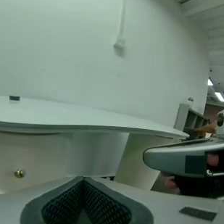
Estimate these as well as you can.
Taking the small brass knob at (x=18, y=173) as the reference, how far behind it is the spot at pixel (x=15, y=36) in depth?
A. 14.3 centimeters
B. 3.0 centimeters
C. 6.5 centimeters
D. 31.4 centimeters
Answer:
D
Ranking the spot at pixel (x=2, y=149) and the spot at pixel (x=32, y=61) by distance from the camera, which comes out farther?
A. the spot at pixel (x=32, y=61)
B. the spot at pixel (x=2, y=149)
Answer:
A
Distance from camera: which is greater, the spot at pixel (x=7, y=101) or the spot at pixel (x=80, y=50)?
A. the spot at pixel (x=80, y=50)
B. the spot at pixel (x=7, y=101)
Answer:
A
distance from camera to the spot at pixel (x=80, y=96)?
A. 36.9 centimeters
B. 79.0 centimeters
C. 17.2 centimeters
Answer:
B
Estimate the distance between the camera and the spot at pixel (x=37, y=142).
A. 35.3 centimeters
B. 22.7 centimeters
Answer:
B
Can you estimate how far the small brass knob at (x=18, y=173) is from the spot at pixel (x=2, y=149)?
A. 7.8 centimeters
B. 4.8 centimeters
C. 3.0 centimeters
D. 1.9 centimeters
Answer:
A
